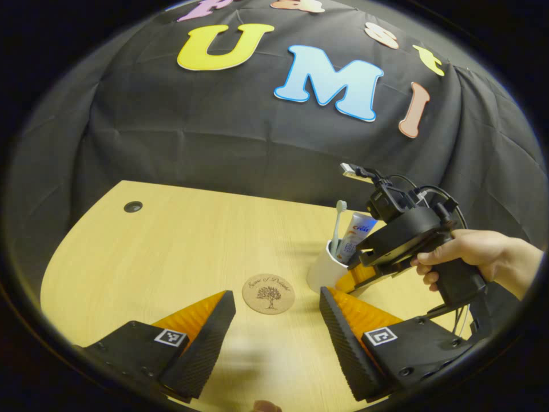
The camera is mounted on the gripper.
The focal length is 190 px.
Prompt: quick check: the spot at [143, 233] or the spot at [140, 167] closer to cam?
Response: the spot at [143, 233]

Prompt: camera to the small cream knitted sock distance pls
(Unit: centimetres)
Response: No small cream knitted sock in view, so I can't say.

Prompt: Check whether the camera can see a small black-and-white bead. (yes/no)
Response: no

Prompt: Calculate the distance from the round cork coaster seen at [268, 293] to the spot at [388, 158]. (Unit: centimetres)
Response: around 83.6 cm

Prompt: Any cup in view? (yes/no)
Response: yes

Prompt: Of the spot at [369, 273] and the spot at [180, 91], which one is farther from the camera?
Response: the spot at [180, 91]

